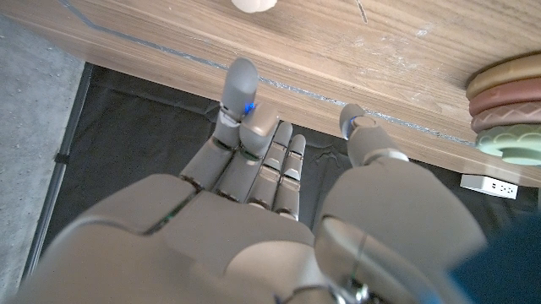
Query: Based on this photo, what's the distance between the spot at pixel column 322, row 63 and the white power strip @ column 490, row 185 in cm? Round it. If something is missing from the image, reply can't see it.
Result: ~81 centimeters
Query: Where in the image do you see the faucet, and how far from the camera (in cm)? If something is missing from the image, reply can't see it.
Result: can't see it
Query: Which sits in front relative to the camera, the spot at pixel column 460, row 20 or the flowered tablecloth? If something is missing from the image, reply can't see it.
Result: can't see it
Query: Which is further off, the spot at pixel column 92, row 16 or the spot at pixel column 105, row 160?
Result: the spot at pixel column 105, row 160
